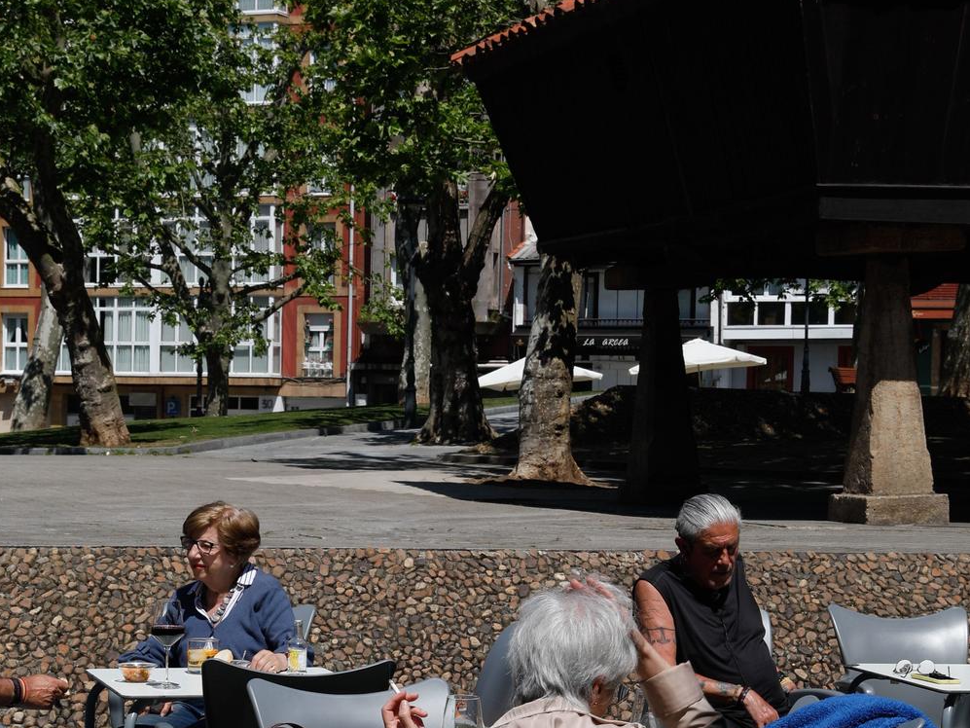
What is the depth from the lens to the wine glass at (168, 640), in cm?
843.8
